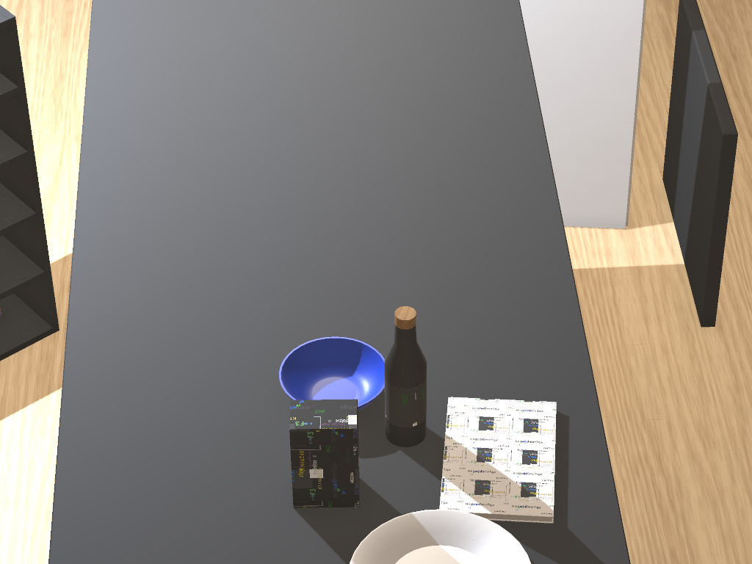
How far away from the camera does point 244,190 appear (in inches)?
142.02

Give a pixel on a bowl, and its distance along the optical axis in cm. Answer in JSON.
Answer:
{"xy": [333, 371], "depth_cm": 325.8}

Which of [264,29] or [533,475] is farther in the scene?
[264,29]

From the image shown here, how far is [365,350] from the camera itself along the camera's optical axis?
3.25 metres

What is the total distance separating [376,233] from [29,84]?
2121mm

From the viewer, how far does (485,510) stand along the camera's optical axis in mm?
3025

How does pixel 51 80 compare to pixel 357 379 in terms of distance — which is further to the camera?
pixel 51 80

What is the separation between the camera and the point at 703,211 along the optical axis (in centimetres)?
458.6

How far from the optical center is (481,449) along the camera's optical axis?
10.227 ft

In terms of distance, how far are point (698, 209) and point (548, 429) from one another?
5.287 ft

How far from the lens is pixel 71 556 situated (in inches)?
117.53

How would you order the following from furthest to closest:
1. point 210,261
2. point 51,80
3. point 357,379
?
1. point 51,80
2. point 210,261
3. point 357,379

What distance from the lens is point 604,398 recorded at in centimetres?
451.8

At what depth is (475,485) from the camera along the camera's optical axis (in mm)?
3061

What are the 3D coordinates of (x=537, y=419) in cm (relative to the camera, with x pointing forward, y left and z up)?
(316.2, -23.6, -20.1)

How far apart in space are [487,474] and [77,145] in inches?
93.80

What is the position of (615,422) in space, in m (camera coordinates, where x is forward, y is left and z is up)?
(4.462, -0.491, -0.289)

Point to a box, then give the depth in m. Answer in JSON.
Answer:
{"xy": [324, 453], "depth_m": 2.981}

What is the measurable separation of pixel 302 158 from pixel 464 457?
30.37 inches
